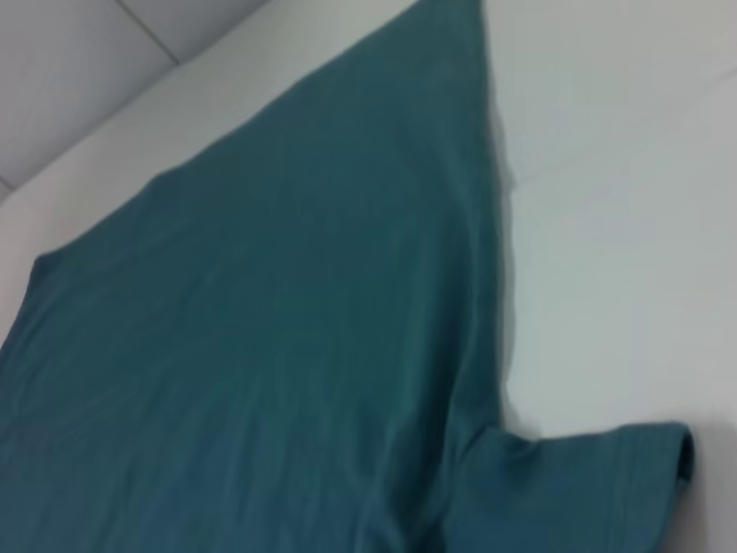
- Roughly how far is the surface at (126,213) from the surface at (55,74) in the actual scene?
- 399 millimetres
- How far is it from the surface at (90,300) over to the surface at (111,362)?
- 132 millimetres
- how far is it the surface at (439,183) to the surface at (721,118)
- 153 millimetres
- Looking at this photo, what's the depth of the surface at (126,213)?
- 772 millimetres
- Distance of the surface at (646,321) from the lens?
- 290 millimetres
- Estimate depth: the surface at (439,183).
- 435 millimetres
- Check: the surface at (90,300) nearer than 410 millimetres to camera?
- no
